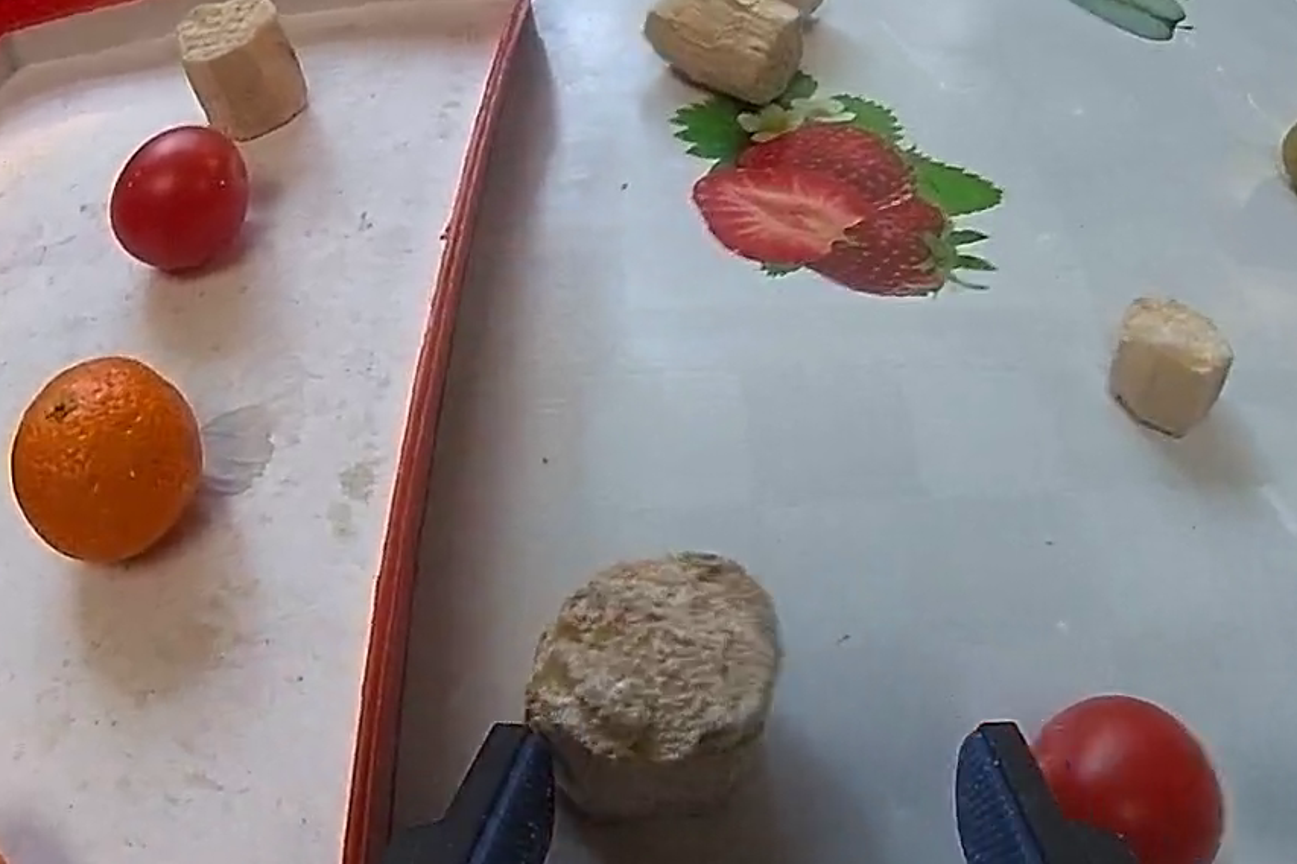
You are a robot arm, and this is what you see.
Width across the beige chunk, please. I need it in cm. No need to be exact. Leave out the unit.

3

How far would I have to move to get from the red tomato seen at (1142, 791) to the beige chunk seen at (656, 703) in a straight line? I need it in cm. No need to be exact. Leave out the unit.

7

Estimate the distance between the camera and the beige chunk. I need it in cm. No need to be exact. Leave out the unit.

12

